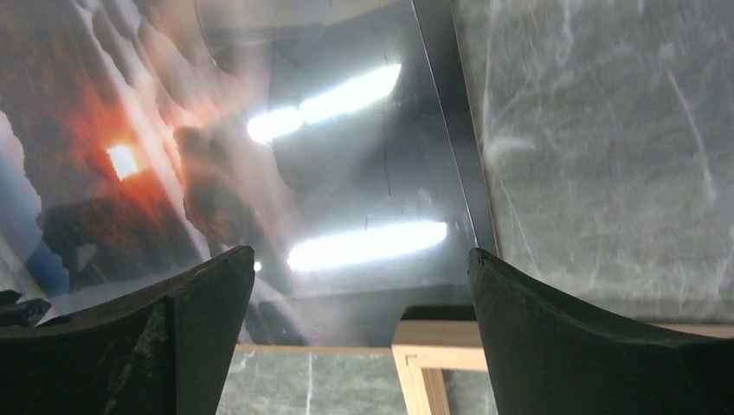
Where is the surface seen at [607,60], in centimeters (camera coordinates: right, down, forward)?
(8.8, -5.5, 14.0)

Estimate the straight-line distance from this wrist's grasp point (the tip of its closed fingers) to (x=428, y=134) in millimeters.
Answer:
64

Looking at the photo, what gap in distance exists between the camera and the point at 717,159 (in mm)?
142

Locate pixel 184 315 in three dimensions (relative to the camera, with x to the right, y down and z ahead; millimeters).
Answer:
(-48, 28, 94)

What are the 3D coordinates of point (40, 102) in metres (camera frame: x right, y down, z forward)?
(-0.214, -0.066, 0.238)

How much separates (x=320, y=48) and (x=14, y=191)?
0.286 meters

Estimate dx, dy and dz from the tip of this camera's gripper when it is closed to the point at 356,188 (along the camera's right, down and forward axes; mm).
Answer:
(-3, -27, 46)

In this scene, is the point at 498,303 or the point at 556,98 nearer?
the point at 498,303

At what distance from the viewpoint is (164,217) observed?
9.72 inches

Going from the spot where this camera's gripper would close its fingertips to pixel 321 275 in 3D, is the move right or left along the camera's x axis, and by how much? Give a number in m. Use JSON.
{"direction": "left", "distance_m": 0.026}

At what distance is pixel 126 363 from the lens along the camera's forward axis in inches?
2.87

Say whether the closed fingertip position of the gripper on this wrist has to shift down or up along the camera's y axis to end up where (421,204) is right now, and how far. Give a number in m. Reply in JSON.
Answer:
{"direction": "up", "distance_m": 0.019}

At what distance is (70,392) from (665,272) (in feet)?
0.685

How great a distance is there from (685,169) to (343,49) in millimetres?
149

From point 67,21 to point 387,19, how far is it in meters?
0.182

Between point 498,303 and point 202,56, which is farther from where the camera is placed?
point 202,56

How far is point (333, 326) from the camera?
24.0cm

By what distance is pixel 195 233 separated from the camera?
0.245 m

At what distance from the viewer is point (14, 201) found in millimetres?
293

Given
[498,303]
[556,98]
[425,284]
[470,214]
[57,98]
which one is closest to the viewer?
[498,303]

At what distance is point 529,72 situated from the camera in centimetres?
15.0

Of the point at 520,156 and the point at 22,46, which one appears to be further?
the point at 22,46

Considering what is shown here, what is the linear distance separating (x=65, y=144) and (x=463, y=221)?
10.32 inches

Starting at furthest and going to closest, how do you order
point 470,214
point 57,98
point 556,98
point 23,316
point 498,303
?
point 23,316 > point 57,98 > point 470,214 > point 556,98 > point 498,303

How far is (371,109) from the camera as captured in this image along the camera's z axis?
17.5 centimetres

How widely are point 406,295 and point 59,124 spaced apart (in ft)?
0.812

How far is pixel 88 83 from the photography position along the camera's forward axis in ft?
0.720
